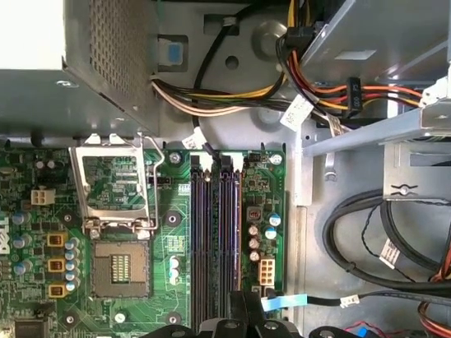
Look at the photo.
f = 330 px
1. Turn the picture a quarter turn clockwise: would the ram at pixel (236, 238) be below or above the CPU socket at pixel (118, 266)?
Below.
2. If this photo were flipped top-to-bottom, on which side would the CPU socket at pixel (118, 266) appear, left or right?
Left.
